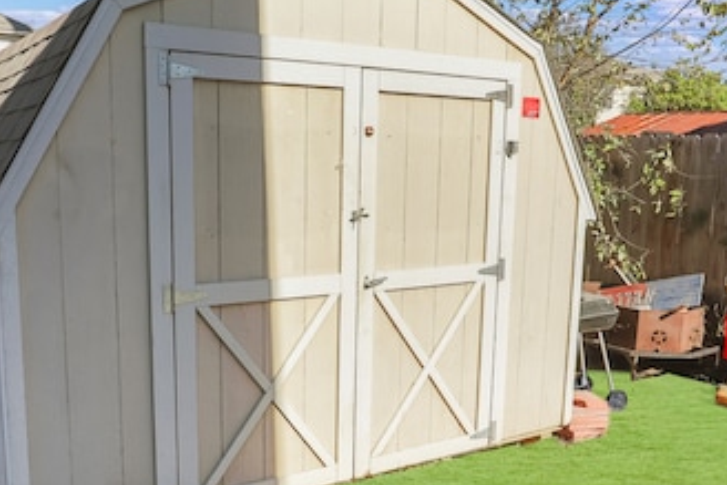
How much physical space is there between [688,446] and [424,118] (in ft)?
9.30

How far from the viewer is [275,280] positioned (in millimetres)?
4073

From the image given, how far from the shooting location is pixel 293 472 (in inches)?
168

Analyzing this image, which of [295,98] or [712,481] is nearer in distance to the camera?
[295,98]

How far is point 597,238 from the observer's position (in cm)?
816

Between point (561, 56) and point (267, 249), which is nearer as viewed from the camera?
point (267, 249)

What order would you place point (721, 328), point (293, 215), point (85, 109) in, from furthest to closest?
point (721, 328) > point (293, 215) > point (85, 109)

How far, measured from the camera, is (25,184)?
11.0ft

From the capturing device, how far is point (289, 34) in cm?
401

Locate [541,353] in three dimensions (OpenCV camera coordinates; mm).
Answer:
(1145, 722, 5334)

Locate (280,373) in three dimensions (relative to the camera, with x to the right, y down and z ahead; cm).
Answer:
(-43, 67, 414)

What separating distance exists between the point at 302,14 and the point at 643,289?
430cm

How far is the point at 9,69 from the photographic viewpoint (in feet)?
15.1

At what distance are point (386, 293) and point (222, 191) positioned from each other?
114 cm

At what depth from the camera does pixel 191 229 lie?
3.78 meters

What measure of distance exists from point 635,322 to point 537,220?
229 cm

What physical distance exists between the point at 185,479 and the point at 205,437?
0.22 m

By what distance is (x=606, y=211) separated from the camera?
840cm

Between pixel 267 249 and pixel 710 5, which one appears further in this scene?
pixel 710 5

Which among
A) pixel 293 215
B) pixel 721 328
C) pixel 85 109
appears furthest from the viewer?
pixel 721 328

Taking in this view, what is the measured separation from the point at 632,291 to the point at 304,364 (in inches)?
151

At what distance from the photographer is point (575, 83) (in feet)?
27.5

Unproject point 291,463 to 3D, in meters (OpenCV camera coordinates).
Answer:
(-0.38, 1.18, 4.26)
